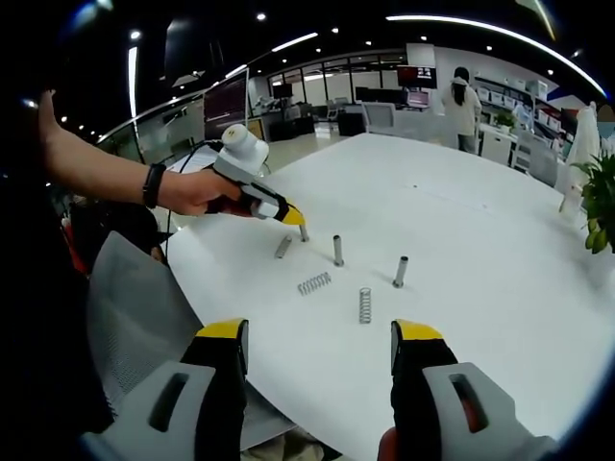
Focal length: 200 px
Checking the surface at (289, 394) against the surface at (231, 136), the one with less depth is the surface at (289, 394).
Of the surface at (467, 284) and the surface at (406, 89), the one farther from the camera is the surface at (406, 89).
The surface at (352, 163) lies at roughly 27.7 inches from the camera.
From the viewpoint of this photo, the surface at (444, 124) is 39.0 inches away.
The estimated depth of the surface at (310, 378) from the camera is 7.8 inches.
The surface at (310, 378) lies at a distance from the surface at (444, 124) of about 57.8 inches.
